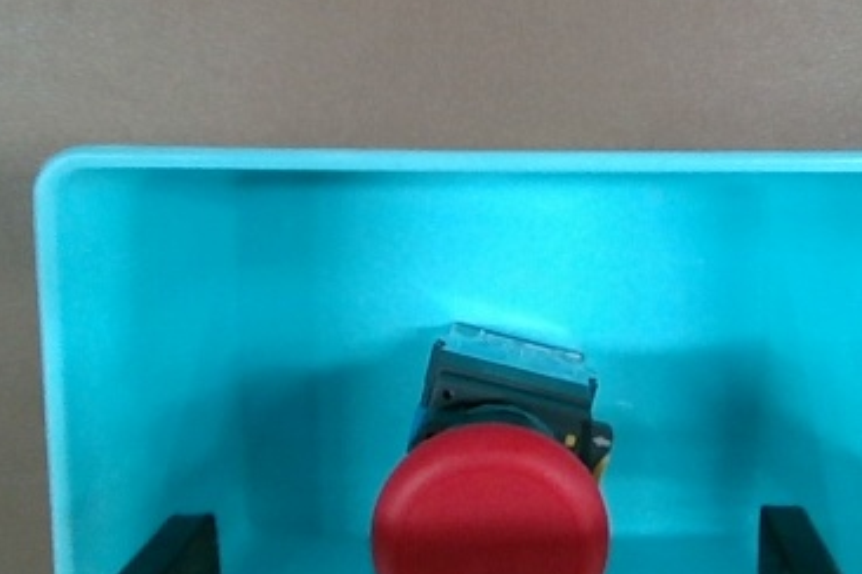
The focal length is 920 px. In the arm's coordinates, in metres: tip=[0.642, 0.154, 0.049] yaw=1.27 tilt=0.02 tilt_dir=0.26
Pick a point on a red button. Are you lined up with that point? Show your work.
Red button: pixel (488, 523)
Going straight down, the gripper lands at: (494, 531)
Offset right in the picture ≈ 0.001 m
Offset up in the picture ≈ 0.011 m
Picture right, in the arm's axes = (cos(yaw), sin(yaw)) = (cos(1.27), sin(1.27)) = (0.296, 0.955)
Picture up, in the arm's axes = (-sin(yaw), cos(yaw)) = (-0.955, 0.296)
Move = offset right * picture right + offset up * picture up = 0.001 * (0.296, 0.955) + 0.011 * (-0.955, 0.296) = (-0.010, 0.004) m
New position = tip + move = (0.642, 0.154) + (-0.010, 0.004) = (0.632, 0.158) m
Length of the move = sqrt((-0.010)^2 + 0.004^2) = 0.011 m
Lined up (within 0.02 m)? 0.011 < 0.02, so yes
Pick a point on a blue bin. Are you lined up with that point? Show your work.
Blue bin: pixel (248, 304)
Going straight down, the gripper lands at: (494, 531)
Offset right in the picture ≈ -0.060 m
Offset up in the picture ≈ 0.029 m
Picture right, in the arm's axes = (cos(yaw), sin(yaw)) = (cos(1.27), sin(1.27)) = (0.296, 0.955)
Picture up, in the arm's axes = (-sin(yaw), cos(yaw)) = (-0.955, 0.296)
Move = offset right * picture right + offset up * picture up = -0.060 * (0.296, 0.955) + 0.029 * (-0.955, 0.296) = (-0.045, -0.049) m
New position = tip + move = (0.642, 0.154) + (-0.045, -0.049) = (0.597, 0.105) m
Length of the move = sqrt((-0.045)^2 + (-0.049)^2) = 0.067 m
Lined up (within 0.02 m)? 0.067 >= 0.02, so no
